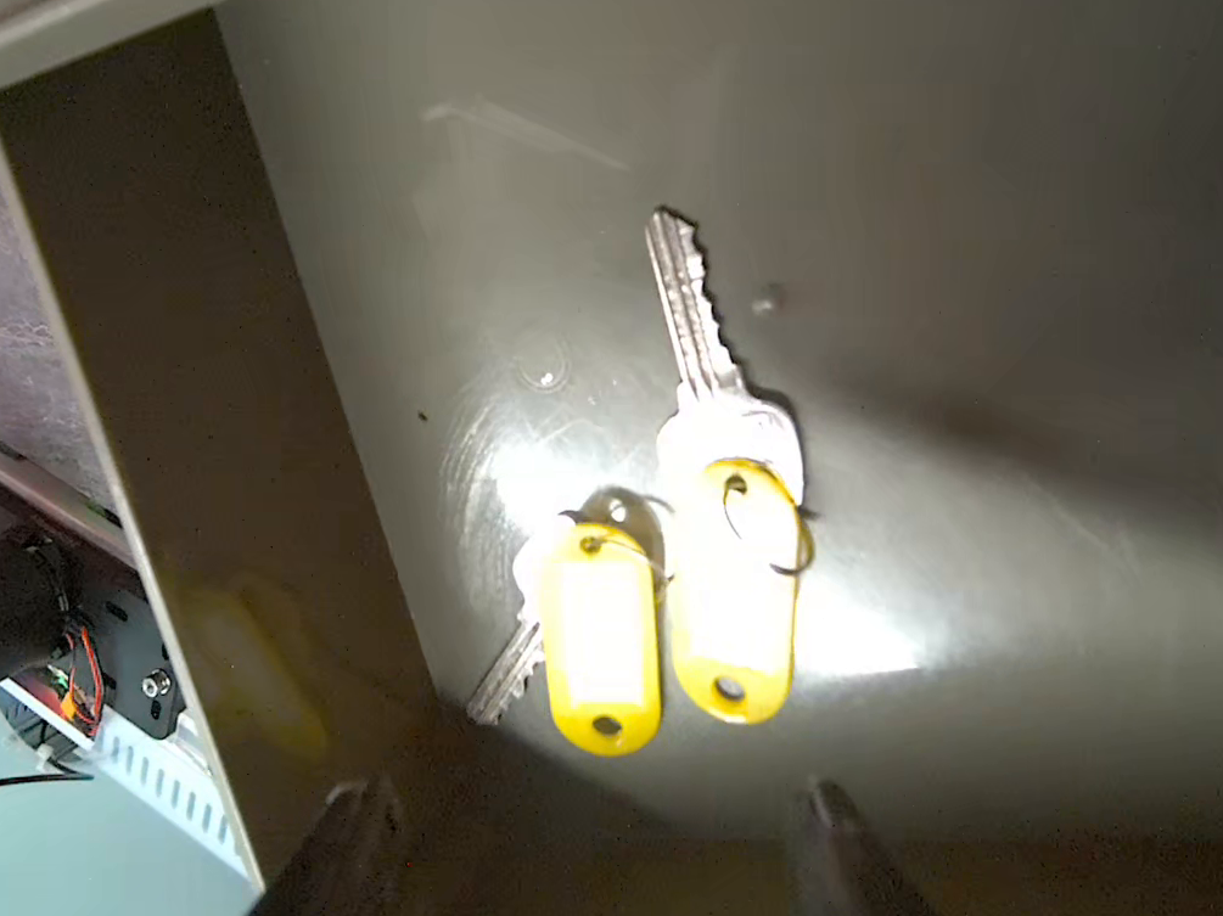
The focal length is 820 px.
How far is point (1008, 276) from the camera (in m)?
0.124
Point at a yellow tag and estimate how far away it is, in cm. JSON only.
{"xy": [596, 595], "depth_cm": 15.9}
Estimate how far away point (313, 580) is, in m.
0.158
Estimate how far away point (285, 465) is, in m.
0.158
